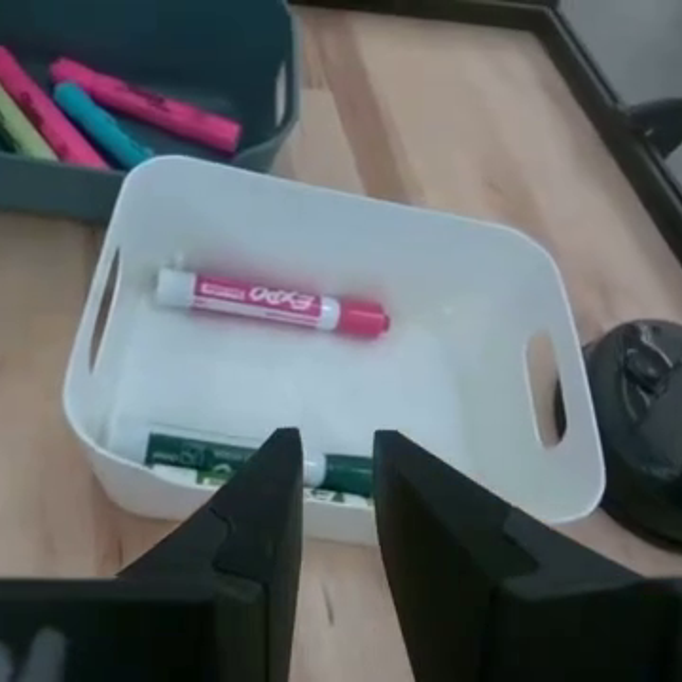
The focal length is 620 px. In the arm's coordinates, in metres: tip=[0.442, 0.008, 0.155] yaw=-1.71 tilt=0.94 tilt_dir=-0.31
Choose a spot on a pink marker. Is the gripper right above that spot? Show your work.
Pink marker: at (275, 302)
Spot straight below the gripper: (210, 605)
Gap right in the picture ≈ 0.020 m
Gap up in the picture ≈ 0.139 m
Picture right, in the arm's axes = (cos(yaw), sin(yaw)) = (cos(-1.71), sin(-1.71)) = (-0.139, -0.990)
Picture up, in the arm's axes = (-sin(yaw), cos(yaw)) = (0.990, -0.139)
Move = gap right × picture right + gap up × picture up = 0.020 × (-0.139, -0.990) + 0.139 × (0.990, -0.139) = (0.135, -0.039) m
New position = tip + move = (0.442, 0.008) + (0.135, -0.039) = (0.577, -0.031) m
Length of the move = √(0.135² + (-0.039)²) = 0.141 m
Lined up (within 0.02 m)? 0.141 ≥ 0.02, so no
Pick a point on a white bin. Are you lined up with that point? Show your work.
White bin: at (332, 360)
Spot straight below the gripper: (210, 605)
Gap right in the picture ≈ 0.055 m
Gap up in the picture ≈ 0.121 m
Picture right, in the arm's axes = (cos(yaw), sin(yaw)) = (cos(-1.71), sin(-1.71)) = (-0.139, -0.990)
Picture up, in the arm's axes = (-sin(yaw), cos(yaw)) = (0.990, -0.139)
Move = gap right × picture right + gap up × picture up = 0.055 × (-0.139, -0.990) + 0.121 × (0.990, -0.139) = (0.112, -0.071) m
New position = tip + move = (0.442, 0.008) + (0.112, -0.071) = (0.554, -0.063) m
Length of the move = √(0.112² + (-0.071)²) = 0.133 m
Lined up (within 0.02 m)? 0.133 ≥ 0.02, so no
